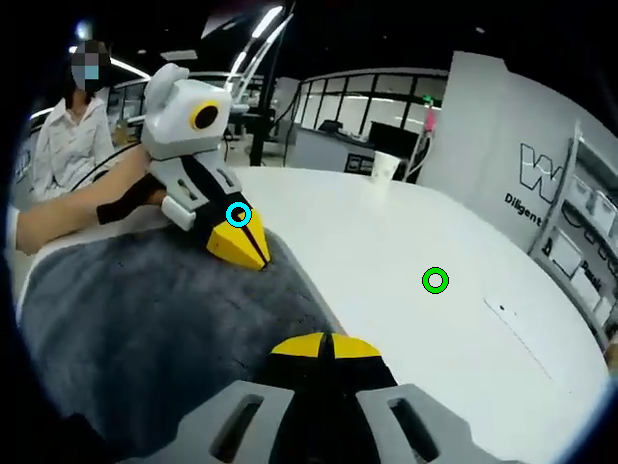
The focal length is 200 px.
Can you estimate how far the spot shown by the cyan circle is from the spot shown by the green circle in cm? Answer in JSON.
{"result_cm": 21.6}
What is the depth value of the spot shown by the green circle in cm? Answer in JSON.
{"result_cm": 20.7}
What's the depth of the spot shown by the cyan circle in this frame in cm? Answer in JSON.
{"result_cm": 15.6}
